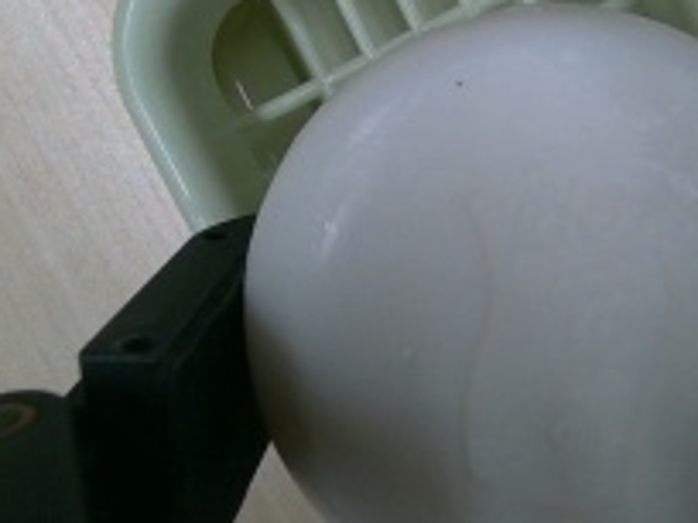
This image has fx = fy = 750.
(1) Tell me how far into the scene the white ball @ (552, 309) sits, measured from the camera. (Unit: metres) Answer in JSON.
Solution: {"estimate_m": 0.065}
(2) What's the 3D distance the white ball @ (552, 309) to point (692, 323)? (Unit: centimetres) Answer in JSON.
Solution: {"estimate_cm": 1.3}
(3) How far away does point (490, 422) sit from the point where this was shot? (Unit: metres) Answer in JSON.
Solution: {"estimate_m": 0.069}
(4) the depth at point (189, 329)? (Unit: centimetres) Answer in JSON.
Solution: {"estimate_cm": 7.4}
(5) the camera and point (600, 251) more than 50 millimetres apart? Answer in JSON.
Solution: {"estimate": true}
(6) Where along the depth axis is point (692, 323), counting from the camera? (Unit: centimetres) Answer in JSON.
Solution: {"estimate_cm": 6.4}
